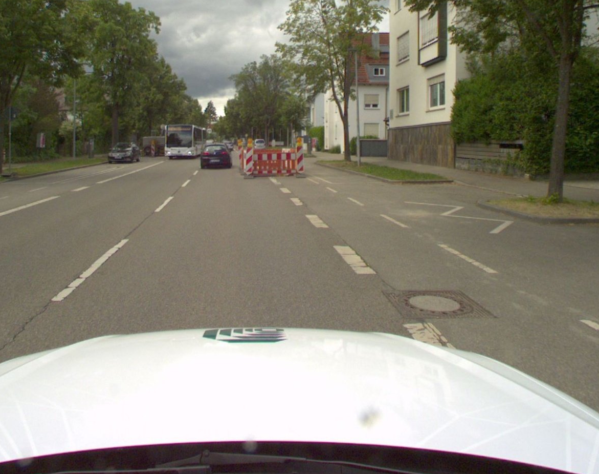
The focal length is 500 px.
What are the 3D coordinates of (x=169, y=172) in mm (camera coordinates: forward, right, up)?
(24420, -6670, 3126)

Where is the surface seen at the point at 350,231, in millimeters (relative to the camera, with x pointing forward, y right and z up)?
(8541, 799, 119)

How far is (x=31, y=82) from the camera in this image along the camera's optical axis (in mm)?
30812

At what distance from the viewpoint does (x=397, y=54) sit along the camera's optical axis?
2966 cm

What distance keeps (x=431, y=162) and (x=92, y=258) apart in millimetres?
21056

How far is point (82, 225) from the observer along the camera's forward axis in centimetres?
896

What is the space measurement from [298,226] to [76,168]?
22848 millimetres

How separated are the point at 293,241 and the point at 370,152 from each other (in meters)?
33.4

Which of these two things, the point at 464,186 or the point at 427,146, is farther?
the point at 427,146

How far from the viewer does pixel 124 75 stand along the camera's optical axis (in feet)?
132

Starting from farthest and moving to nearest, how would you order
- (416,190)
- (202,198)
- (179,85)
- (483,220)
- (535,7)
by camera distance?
(179,85) > (416,190) > (202,198) > (535,7) > (483,220)

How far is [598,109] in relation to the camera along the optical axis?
56.2ft

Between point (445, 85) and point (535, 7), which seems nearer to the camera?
point (535, 7)

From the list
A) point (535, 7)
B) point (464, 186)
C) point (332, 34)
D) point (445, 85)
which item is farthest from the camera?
point (332, 34)

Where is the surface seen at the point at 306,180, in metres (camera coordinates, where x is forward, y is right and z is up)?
(19.11, 0.21, 2.14)

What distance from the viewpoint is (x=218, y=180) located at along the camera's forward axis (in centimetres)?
1935

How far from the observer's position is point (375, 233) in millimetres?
8451

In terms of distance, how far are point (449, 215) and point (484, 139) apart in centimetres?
1076

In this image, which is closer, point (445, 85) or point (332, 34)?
point (445, 85)

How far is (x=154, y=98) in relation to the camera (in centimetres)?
5509

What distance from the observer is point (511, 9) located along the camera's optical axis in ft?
35.5

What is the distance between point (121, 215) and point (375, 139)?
3632cm

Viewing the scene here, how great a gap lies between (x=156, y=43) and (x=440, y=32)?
30.8 metres
